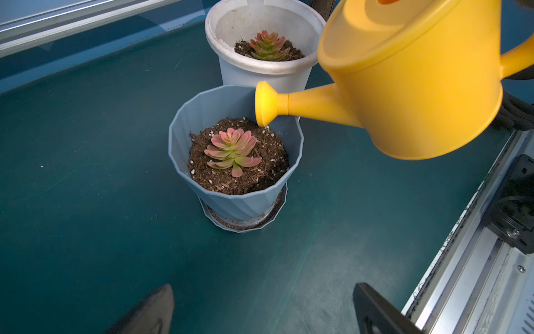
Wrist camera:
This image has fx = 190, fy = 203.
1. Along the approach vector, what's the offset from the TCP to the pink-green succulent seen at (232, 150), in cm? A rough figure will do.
approx. 14cm
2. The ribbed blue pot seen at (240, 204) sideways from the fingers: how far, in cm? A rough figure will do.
left: 2cm
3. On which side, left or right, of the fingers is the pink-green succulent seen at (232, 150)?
left
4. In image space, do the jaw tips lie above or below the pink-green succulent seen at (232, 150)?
below
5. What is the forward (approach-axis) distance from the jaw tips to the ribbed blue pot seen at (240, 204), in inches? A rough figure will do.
approx. 3in
